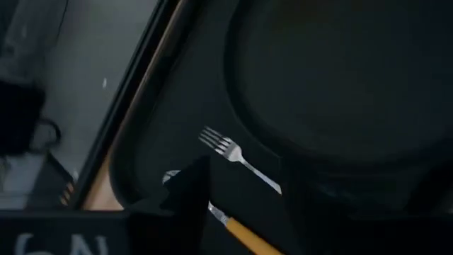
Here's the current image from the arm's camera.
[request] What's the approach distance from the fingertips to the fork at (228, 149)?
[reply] Looking down the gripper's axis, the fingertips are behind the fork at (228, 149) by 0.146 metres.
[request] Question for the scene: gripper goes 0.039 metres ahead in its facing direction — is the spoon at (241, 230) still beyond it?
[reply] yes
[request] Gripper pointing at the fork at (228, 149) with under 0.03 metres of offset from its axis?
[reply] no
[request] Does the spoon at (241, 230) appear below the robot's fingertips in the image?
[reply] Yes.
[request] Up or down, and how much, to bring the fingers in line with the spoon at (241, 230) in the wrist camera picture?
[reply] In the tool frame, the up-or-down offset from the tool line to the spoon at (241, 230) is 0.130 metres down.
